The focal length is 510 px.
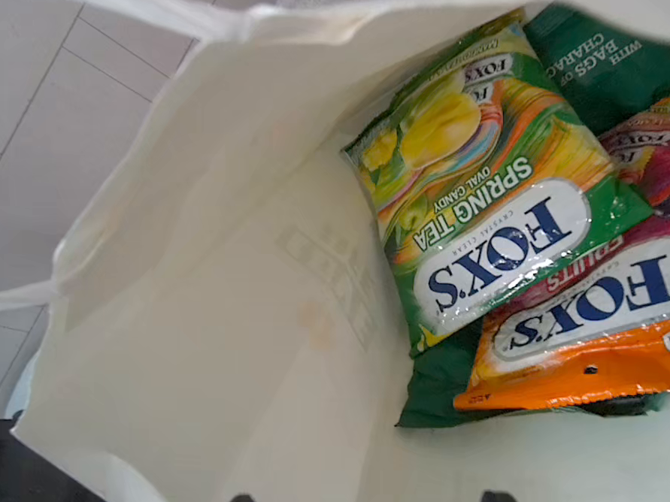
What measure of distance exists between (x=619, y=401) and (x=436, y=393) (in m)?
0.093

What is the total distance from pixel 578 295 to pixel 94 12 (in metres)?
0.633

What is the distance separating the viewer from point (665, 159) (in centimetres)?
21.9

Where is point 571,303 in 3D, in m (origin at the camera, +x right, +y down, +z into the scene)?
(0.107, 0.023, 0.221)

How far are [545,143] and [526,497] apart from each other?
176 mm

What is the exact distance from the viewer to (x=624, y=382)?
0.679 feet

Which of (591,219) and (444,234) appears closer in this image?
(591,219)

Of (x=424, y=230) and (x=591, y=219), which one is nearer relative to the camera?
(x=591, y=219)

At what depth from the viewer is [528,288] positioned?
231 mm

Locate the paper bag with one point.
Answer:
(203, 231)

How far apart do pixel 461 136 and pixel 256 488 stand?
17.8 centimetres

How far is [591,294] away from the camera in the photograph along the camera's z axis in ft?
0.710

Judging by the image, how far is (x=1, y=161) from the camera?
2.068 feet

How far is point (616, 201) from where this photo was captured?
20.7 cm

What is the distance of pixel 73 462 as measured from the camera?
137 mm

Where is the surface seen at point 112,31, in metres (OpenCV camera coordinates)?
(-0.273, -0.255, 0.638)

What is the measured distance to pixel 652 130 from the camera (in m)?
0.231
